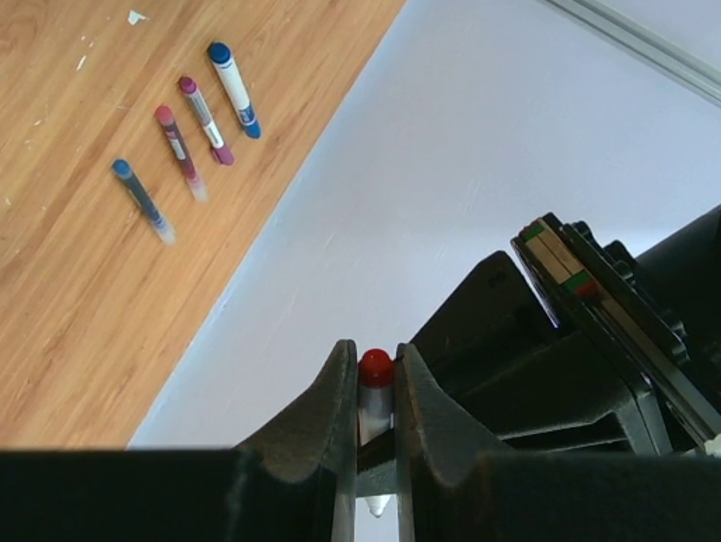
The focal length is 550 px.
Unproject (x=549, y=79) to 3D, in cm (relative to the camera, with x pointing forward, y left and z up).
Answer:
(83.8, -29.5, 29.9)

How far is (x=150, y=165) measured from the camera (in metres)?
0.407

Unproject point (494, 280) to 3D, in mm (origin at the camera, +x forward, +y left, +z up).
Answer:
(155, -39, -3)

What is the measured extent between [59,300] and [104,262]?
4.4 centimetres

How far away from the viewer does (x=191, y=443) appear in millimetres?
769

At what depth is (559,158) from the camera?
82.2 centimetres

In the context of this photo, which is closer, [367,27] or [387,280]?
[367,27]

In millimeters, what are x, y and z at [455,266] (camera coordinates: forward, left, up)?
(802, -141, 6)

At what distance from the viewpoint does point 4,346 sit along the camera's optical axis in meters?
0.359

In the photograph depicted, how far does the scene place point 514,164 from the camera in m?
0.821

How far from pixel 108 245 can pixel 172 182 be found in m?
0.075

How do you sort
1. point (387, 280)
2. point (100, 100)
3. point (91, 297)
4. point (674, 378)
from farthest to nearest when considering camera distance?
1. point (387, 280)
2. point (91, 297)
3. point (100, 100)
4. point (674, 378)

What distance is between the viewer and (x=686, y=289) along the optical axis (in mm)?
147

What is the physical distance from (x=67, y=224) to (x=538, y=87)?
0.716 metres

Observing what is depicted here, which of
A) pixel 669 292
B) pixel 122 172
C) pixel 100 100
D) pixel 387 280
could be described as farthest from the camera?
pixel 387 280

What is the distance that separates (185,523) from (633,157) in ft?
3.020

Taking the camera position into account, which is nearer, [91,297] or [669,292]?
[669,292]

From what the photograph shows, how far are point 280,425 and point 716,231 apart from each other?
0.137 meters

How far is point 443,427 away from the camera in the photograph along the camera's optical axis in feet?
0.284

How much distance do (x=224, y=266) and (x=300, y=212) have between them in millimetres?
151

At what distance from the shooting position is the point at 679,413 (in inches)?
4.90

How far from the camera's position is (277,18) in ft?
1.526

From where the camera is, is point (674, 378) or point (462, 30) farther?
point (462, 30)
